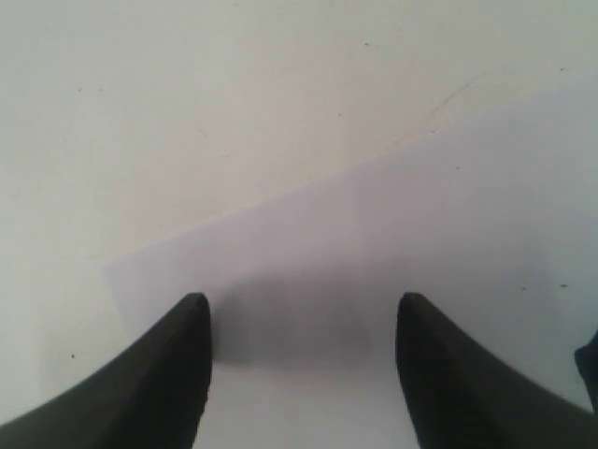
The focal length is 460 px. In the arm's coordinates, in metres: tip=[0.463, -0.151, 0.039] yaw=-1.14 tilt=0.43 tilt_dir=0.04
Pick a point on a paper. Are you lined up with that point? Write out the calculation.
Paper: at (374, 243)
Where the gripper would land: (296, 317)
Error right in the picture: about 0.024 m
Error up in the picture: about 0.020 m
Picture right, in the arm's axes = (cos(yaw), sin(yaw)) = (cos(-1.14), sin(-1.14)) = (0.418, -0.909)
Picture up, in the arm's axes = (-sin(yaw), cos(yaw)) = (0.909, 0.418)
Move = error right * picture right + error up * picture up = 0.024 * (0.418, -0.909) + 0.020 * (0.909, 0.418) = (0.028, -0.013) m
Goal = tip + move = (0.463, -0.151) + (0.028, -0.013) = (0.491, -0.164) m
Length of the move = sqrt(0.028^2 + (-0.013)^2) = 0.031 m
Lined up (within 0.02 m)? 0.031 >= 0.02, so no
